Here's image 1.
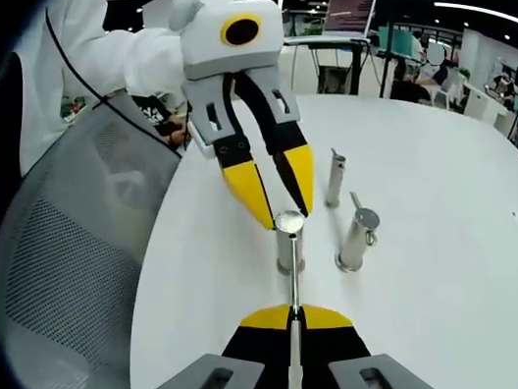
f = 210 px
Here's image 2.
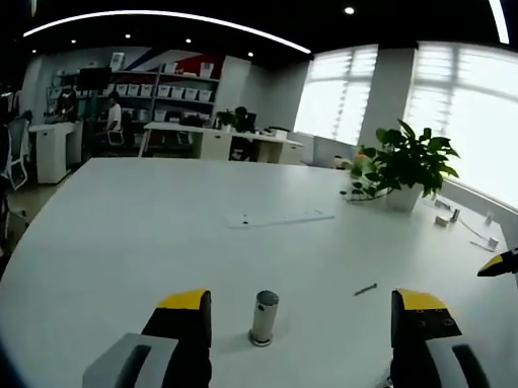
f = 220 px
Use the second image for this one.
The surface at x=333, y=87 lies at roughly 3.282 m from the camera.
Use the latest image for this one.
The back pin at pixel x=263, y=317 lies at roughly 0.163 m from the camera.
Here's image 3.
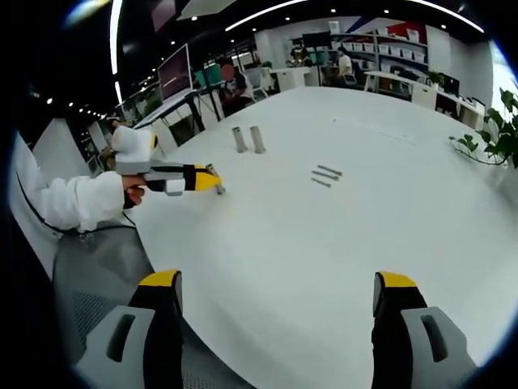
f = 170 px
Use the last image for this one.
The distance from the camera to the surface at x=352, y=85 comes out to 3.191 m.
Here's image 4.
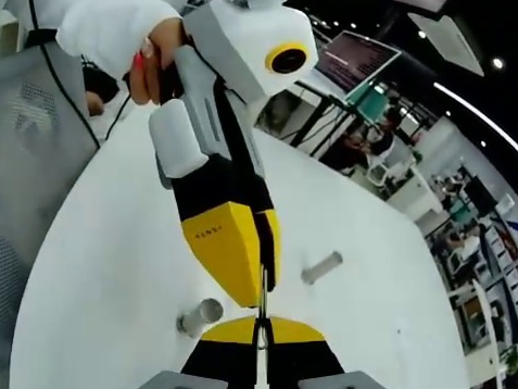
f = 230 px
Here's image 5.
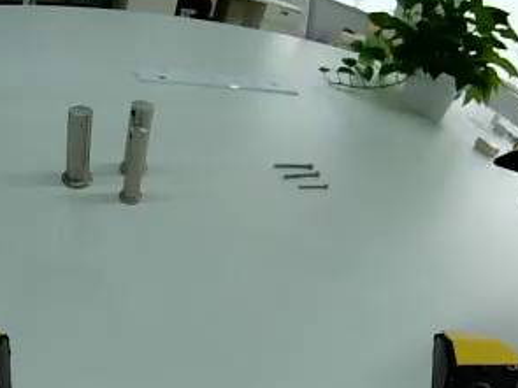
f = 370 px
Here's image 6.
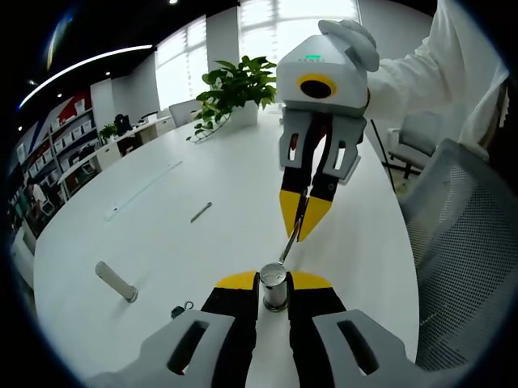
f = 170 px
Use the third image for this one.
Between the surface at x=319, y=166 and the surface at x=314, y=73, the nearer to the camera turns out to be the surface at x=319, y=166.
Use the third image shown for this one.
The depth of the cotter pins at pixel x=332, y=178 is 0.288 m.
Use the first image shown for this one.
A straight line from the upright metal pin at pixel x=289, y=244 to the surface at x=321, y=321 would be 0.060 m long.
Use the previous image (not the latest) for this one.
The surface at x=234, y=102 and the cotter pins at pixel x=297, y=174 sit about 0.162 m from each other.
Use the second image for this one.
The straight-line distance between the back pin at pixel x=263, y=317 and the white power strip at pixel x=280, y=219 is 0.318 m.
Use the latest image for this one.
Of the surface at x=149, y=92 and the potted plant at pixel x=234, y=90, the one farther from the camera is the surface at x=149, y=92.
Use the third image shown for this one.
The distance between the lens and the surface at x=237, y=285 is 0.189 m.
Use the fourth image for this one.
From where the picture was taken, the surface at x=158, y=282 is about 0.202 m away.
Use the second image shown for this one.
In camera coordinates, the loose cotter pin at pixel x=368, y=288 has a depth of 0.273 m.
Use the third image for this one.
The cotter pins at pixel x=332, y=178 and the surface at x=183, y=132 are 2.443 m apart.
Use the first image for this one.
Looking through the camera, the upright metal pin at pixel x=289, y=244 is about 0.136 m away.
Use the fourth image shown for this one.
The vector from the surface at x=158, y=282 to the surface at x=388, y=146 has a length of 2.526 m.
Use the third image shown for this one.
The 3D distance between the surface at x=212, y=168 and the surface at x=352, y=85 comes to 4.526 m.
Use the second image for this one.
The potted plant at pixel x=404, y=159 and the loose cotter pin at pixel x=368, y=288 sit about 0.611 m from each other.
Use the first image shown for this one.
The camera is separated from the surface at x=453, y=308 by 0.109 m.
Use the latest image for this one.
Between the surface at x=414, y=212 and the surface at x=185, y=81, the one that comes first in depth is the surface at x=414, y=212.
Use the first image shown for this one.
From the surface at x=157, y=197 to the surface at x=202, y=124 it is 0.191 m.
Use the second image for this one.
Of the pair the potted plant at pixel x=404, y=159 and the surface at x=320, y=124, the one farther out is the surface at x=320, y=124.
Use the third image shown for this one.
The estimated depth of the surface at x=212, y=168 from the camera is 0.285 m.
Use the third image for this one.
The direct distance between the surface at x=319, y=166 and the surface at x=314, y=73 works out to 4.088 m.
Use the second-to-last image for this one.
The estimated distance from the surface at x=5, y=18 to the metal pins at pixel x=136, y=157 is 0.799 m.
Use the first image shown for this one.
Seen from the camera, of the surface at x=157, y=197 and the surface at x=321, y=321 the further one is the surface at x=157, y=197.
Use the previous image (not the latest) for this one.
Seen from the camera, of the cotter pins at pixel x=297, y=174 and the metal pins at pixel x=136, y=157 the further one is the cotter pins.
